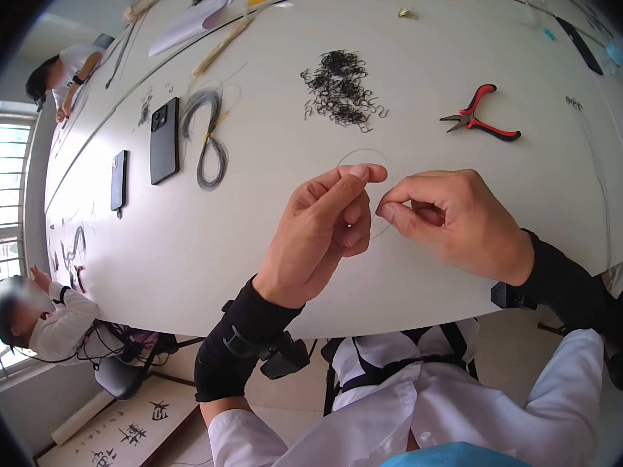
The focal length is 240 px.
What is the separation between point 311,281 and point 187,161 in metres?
0.301

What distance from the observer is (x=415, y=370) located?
32.3cm

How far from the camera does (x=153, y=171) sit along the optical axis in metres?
0.359

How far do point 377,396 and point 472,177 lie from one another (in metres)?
0.300

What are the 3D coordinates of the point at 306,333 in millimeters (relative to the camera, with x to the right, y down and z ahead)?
(-7, 136, 307)

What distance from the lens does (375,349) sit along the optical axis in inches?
16.61

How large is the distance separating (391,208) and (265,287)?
12.4cm

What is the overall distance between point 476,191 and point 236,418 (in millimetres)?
332

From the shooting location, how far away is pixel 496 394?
7.30 inches

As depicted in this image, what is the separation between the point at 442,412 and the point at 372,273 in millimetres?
204

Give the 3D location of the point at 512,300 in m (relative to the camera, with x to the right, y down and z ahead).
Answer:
(0.218, 0.070, 0.183)

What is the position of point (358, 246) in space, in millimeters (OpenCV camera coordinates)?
(42, 12, 214)

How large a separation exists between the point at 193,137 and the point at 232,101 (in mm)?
410

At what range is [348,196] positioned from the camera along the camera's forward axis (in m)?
0.186

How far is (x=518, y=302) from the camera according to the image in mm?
177

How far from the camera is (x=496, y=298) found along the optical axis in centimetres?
20.7

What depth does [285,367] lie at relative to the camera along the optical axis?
0.219 meters

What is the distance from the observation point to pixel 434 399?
0.217m
